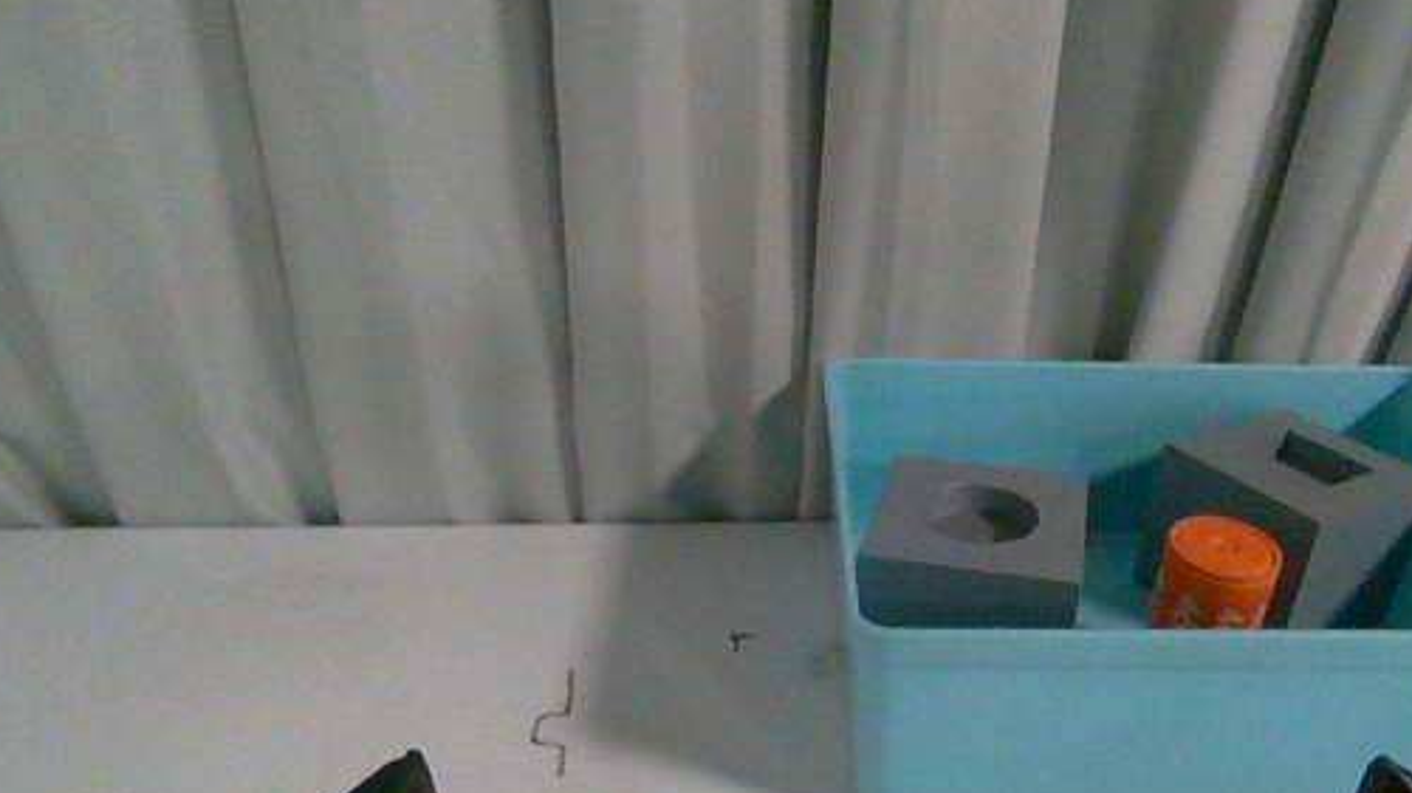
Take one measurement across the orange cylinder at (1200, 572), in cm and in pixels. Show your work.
Physical span: about 4.4 cm
Opposite edges: (1160, 564), (1273, 589)
Span in pixels = sqrt((1273 - 1160)^2 + (589 - 564)^2) = 116 px
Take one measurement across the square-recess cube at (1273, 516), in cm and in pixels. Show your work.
Physical span: about 12.3 cm
Opposite edges: (1155, 474), (1405, 563)
Span in pixels = sqrt((1405 - 1155)^2 + (563 - 474)^2) = 265 px
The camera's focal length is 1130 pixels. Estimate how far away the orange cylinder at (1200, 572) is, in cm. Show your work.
Distance = focal length * physical span / span in pixels = 1130 * 4.4 / 116 = 42.9 cm
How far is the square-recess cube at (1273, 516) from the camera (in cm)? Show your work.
Distance = focal length * physical span / span in pixels = 1130 * 12.3 / 265 = 52.4 cm
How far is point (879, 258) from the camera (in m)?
0.542
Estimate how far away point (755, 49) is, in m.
0.492
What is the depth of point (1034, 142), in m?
0.519
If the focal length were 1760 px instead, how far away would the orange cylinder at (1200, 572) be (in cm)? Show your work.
Distance = focal length * physical span / span in pixels = 1760 * 4.4 / 116 = 66.8 cm
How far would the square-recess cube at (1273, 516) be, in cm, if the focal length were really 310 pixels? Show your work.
Distance = focal length * physical span / span in pixels = 310 * 12.3 / 265 = 14.4 cm
